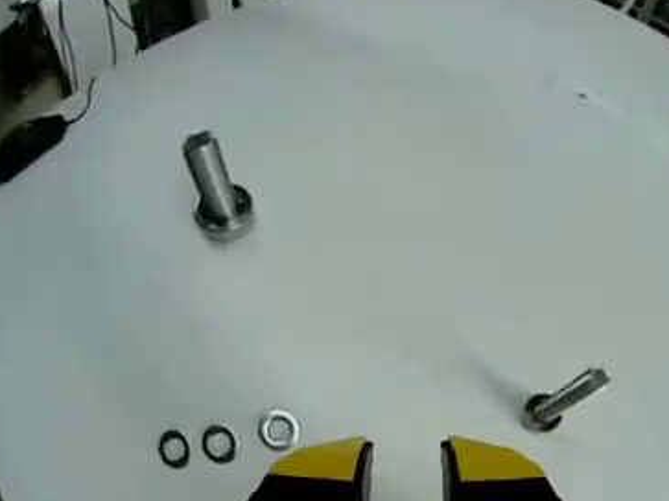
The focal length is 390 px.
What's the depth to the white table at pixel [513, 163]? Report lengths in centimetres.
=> Roughly 25.8 cm from the viewpoint.
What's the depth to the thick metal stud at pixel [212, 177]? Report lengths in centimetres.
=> Roughly 19.8 cm from the viewpoint.
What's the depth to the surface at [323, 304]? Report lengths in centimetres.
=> Roughly 20.1 cm from the viewpoint.
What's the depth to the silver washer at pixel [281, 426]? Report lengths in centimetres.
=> Roughly 16.5 cm from the viewpoint.
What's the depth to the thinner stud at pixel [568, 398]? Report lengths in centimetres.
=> Roughly 12.2 cm from the viewpoint.
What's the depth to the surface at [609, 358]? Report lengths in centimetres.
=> Roughly 16.6 cm from the viewpoint.
